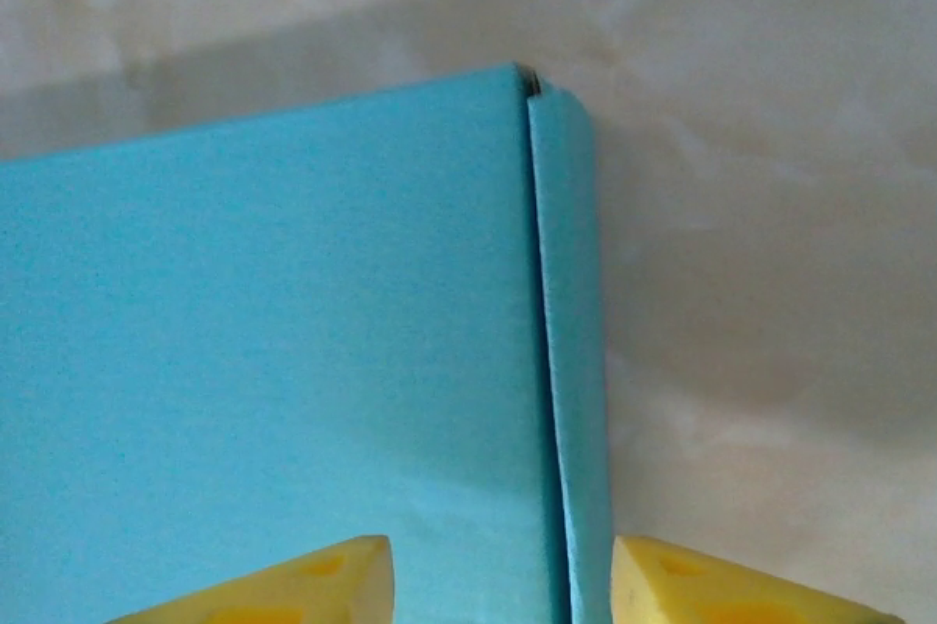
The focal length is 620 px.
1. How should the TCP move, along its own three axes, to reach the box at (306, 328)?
3.8 cm left, 2.1 cm up and 4.1 cm forward
